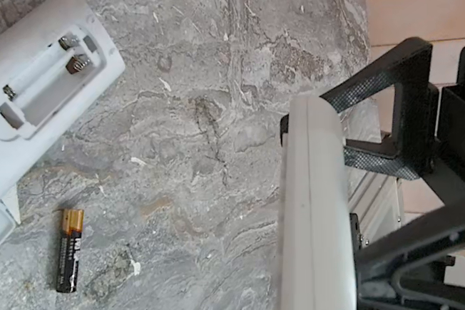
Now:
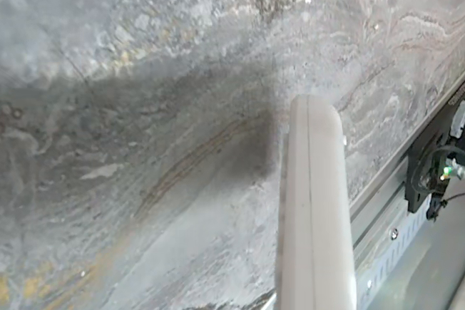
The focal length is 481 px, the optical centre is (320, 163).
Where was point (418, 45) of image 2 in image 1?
[261, 245]
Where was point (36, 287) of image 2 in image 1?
out of view
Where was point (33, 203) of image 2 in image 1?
out of view
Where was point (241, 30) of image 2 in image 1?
out of view
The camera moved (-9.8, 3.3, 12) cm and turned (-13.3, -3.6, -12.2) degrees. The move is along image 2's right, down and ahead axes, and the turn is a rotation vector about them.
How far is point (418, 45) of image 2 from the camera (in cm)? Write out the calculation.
Same point in image 1: (261, 245)
Lens distortion: small, but non-square pixels can throw off triangulation
Depth ≈ 33.5 cm
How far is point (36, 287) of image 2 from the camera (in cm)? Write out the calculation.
Same point in image 1: out of view, so can't triangulate
Depth ≈ 13.5 cm
